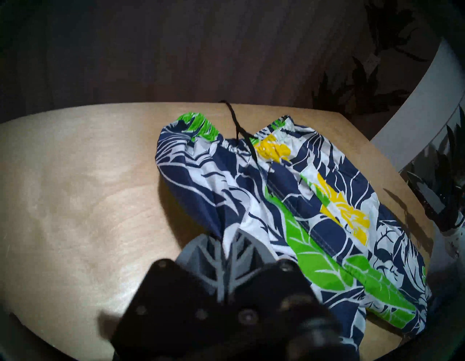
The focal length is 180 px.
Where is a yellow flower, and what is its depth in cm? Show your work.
Location: (270, 149)
Edges: (261, 141), (285, 159)
Size in pixels = √((285 − 261)² + (159 − 141)²) = 30 px
Real size ≈ 5.7 cm
Distance = focal length × real size ÷ size in pixels = 180 × 5.7 ÷ 30 = 34.2 cm
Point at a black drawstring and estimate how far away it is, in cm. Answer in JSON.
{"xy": [239, 129], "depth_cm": 36.4}
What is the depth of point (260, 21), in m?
0.750
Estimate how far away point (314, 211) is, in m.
0.254
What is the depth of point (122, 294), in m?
0.143
